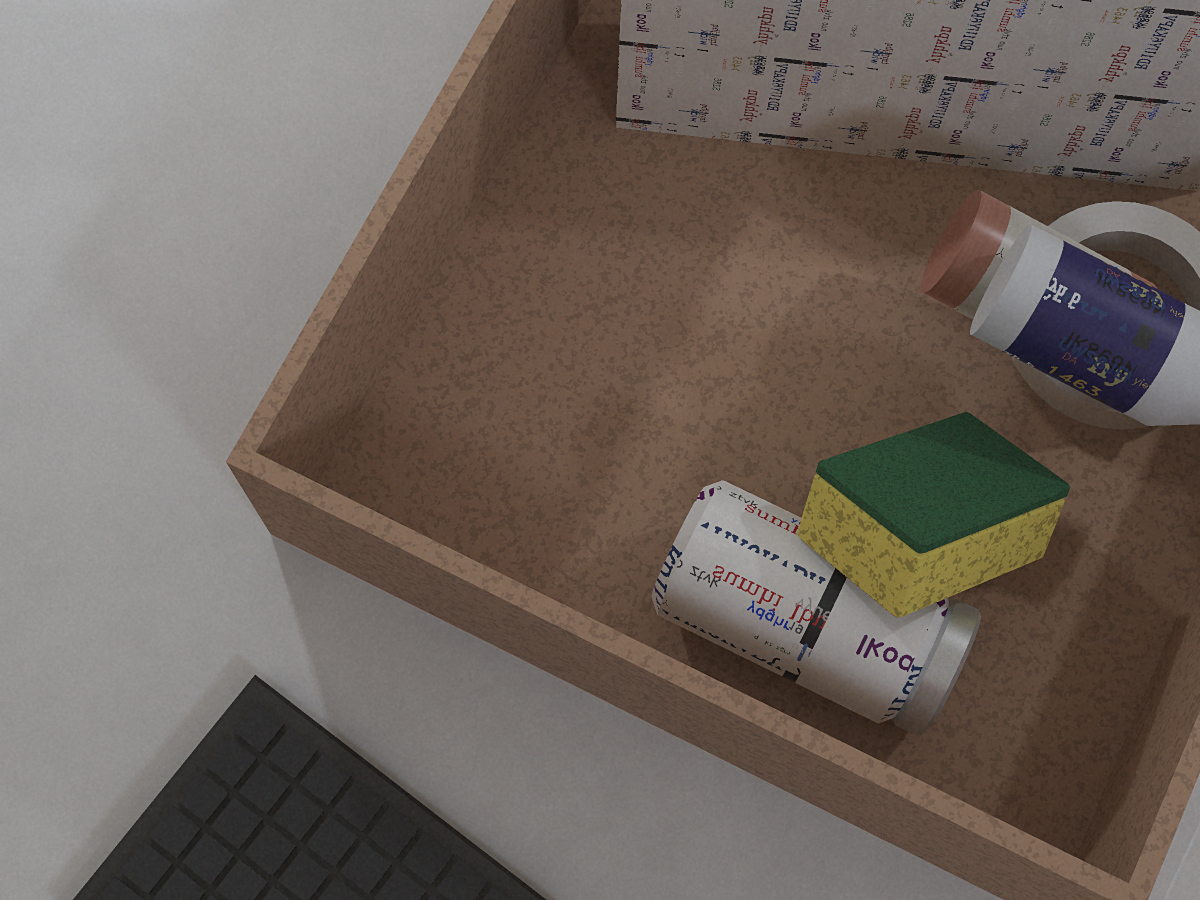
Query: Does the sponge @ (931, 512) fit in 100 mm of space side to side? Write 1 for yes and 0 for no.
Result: 1
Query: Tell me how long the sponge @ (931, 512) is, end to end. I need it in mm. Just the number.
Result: 108
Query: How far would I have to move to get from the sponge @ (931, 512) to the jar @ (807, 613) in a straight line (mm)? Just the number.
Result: 70
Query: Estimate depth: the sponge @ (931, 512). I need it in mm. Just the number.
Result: 799
